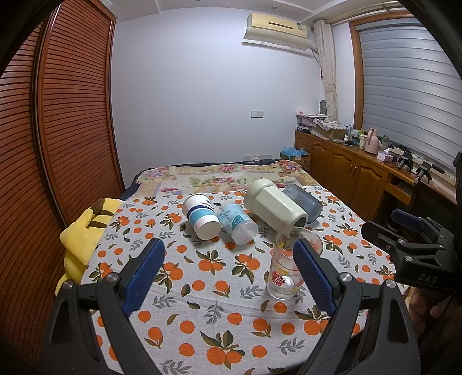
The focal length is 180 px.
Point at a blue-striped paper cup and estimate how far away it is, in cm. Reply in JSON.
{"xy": [198, 208], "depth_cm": 35.3}
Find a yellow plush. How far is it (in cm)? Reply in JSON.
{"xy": [80, 237], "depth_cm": 39.8}
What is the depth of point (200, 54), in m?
1.66
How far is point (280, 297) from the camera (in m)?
0.23
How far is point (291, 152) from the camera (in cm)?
205.3
